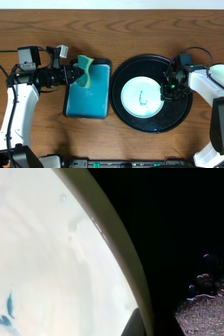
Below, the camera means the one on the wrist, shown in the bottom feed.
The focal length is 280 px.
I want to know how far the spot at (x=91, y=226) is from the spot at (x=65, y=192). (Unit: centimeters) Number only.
1.5
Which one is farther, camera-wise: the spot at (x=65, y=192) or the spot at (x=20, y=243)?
spot at (x=20, y=243)
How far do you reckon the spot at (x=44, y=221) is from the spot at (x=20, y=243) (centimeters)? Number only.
1.8
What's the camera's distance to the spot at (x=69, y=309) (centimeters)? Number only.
13.0
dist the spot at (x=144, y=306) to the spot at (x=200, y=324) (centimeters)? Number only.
2.8
